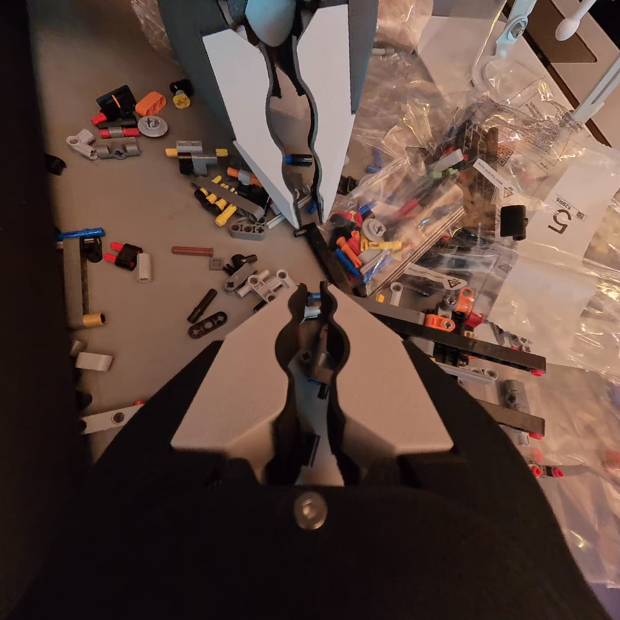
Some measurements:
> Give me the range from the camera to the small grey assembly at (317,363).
0.158 meters
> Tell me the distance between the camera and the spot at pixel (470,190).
0.202 meters
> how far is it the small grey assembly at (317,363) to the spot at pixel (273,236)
0.094 meters
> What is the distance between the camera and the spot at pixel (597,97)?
0.247 meters
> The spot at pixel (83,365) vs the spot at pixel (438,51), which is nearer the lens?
the spot at pixel (83,365)
